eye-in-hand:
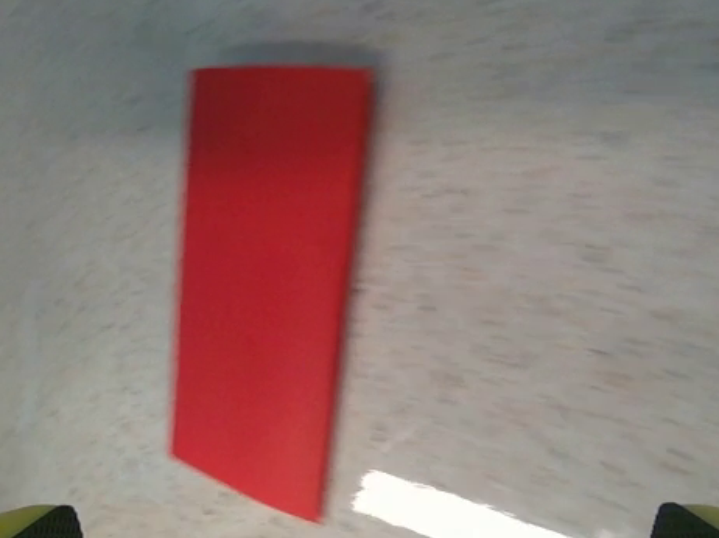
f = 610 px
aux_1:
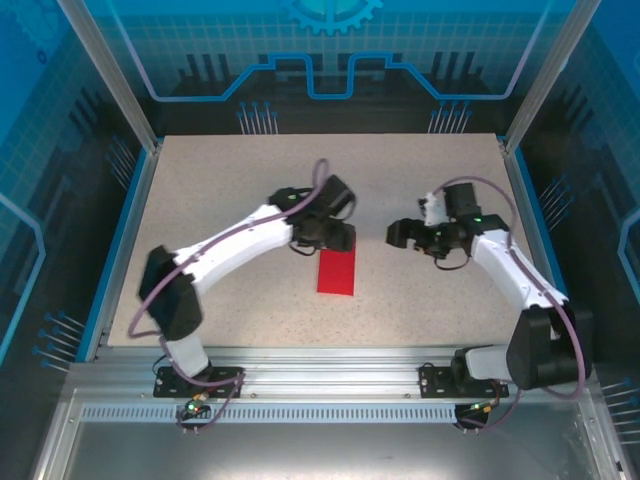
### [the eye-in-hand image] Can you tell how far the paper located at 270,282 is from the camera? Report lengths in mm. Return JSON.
{"estimate_mm": 275}

